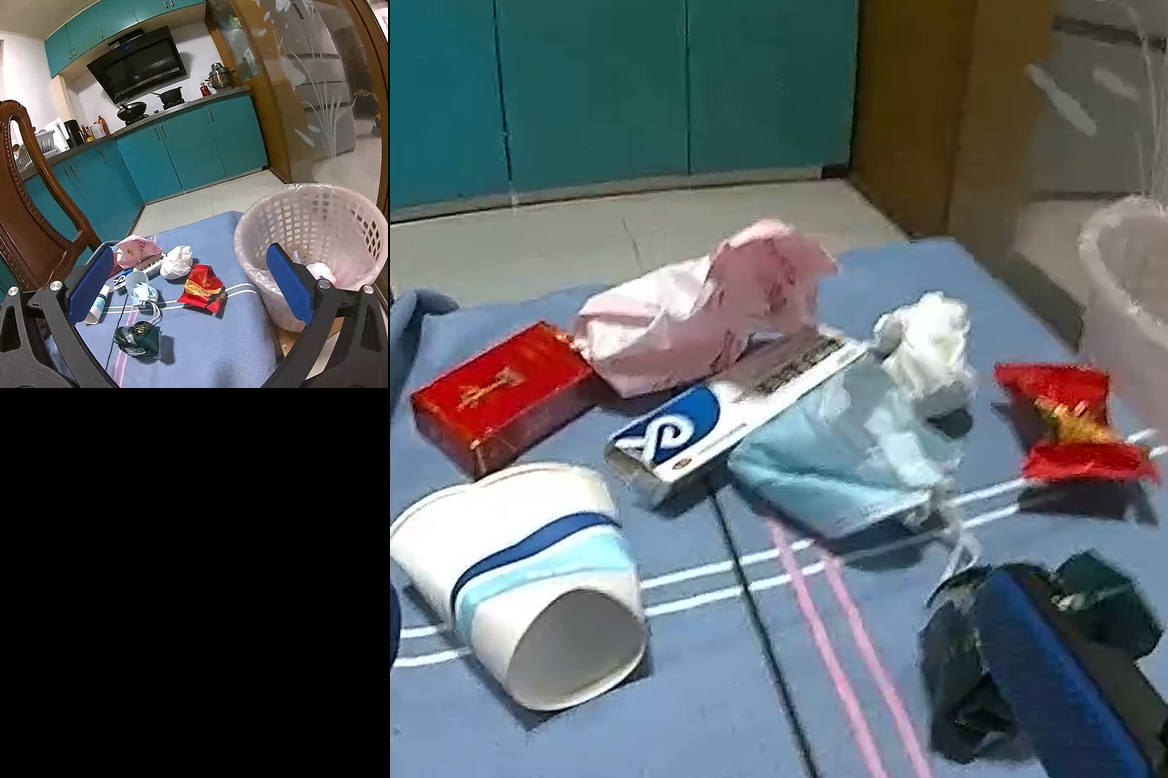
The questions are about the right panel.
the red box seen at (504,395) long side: 8.3 centimeters
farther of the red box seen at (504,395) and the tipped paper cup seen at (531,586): the red box
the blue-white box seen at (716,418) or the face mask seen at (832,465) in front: the face mask
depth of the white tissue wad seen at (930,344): 31.1 centimeters
